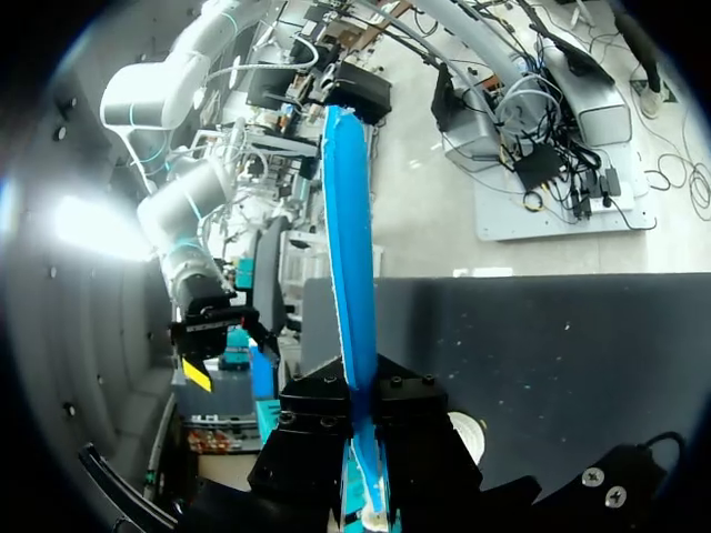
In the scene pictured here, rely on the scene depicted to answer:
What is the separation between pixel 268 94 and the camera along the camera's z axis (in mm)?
1475

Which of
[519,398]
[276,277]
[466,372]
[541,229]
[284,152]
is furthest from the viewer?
[284,152]

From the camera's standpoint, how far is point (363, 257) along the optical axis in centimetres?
6.6

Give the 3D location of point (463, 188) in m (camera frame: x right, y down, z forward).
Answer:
(0.521, -0.433, 1.069)

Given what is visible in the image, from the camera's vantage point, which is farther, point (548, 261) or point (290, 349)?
point (290, 349)

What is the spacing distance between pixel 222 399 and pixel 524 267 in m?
2.103

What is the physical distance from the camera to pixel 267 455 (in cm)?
4.9

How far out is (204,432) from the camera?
2.487 m

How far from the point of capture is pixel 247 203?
3.584 meters

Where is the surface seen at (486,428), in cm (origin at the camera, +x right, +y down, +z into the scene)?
(13.5, 17.0, 18.8)

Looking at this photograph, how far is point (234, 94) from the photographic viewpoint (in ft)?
11.967

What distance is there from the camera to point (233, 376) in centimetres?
150.6

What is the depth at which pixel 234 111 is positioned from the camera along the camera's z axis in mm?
3743

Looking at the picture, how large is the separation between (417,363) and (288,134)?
2172 millimetres

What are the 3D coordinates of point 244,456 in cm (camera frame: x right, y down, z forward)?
(-194.3, 306.1, 262.3)

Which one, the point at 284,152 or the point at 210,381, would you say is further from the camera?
the point at 284,152

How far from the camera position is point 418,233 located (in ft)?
4.456

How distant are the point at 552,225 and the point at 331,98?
1.812 meters

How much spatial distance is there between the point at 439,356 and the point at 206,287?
0.327 metres

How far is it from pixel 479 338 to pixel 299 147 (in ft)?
6.977

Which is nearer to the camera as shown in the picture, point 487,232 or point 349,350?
point 349,350

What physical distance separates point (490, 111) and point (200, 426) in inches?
184.50

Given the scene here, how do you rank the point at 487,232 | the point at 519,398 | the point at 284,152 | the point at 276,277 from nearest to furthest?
the point at 519,398
the point at 487,232
the point at 276,277
the point at 284,152
